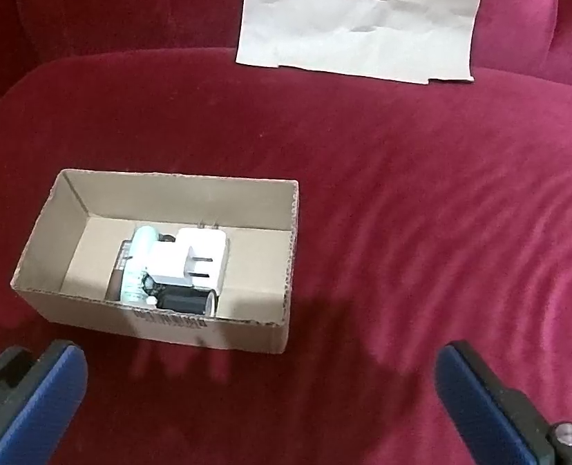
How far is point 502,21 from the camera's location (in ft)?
1.55

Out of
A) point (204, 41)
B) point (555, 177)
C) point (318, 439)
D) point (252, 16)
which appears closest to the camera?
point (318, 439)

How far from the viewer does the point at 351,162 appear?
0.42 m

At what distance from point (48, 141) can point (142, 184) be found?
8.39 inches

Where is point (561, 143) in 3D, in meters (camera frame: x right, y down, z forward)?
(0.337, -0.105, 0.431)

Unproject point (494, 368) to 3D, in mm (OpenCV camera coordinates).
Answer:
(170, 111, 305)

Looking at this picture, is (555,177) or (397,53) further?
(397,53)

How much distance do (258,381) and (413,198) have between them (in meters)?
0.22

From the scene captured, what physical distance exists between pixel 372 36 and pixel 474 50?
5.80 inches

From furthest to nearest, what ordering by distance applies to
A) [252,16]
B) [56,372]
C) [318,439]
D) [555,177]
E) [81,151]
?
[252,16] → [81,151] → [555,177] → [318,439] → [56,372]

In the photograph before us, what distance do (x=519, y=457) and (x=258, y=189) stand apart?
0.29 m

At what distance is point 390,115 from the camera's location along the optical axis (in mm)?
456

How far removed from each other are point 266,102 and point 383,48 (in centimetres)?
17.3

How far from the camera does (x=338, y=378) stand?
1.014 ft

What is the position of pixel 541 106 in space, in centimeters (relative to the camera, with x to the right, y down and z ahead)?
(33.6, -16.1, 46.8)

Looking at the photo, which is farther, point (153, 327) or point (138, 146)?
point (138, 146)

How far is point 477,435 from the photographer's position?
0.09 meters

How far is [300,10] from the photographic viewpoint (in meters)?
0.49

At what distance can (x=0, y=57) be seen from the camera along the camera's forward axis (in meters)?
0.52

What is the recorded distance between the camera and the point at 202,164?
0.42m

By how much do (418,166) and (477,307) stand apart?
0.16m

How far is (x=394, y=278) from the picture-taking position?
1.154 feet

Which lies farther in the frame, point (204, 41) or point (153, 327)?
point (204, 41)
